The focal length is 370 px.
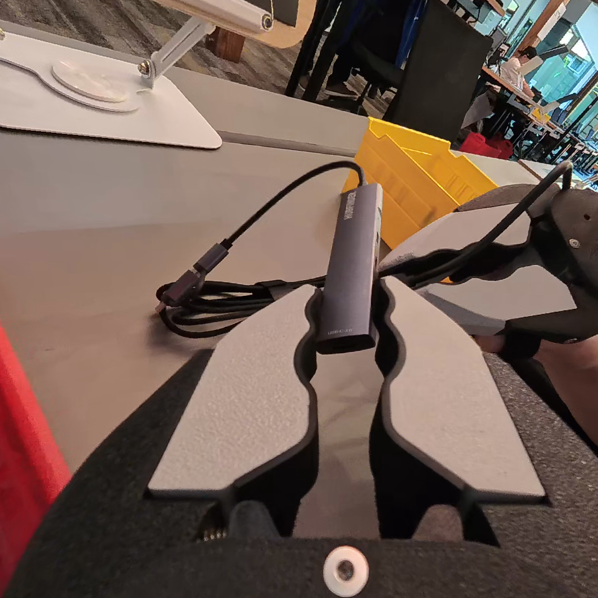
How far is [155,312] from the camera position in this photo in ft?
0.870

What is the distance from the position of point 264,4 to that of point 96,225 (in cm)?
25.3

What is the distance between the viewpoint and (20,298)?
0.777ft

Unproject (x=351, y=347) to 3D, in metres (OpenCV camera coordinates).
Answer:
(0.020, 0.018, 0.132)

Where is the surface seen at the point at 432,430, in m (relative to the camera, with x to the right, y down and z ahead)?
(0.027, 0.026, 0.069)

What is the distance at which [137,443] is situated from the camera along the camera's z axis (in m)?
0.074

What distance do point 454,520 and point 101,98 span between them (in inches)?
18.20

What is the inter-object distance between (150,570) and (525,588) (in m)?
0.049

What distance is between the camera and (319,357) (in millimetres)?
295

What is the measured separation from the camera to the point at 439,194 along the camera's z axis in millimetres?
395

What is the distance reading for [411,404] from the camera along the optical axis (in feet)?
0.249

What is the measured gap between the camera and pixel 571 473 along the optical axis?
2.30 inches

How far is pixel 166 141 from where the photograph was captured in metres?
0.408

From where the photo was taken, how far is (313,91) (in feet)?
8.409

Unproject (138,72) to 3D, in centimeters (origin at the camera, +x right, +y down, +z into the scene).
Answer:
(-18.1, -26.6, 48.2)
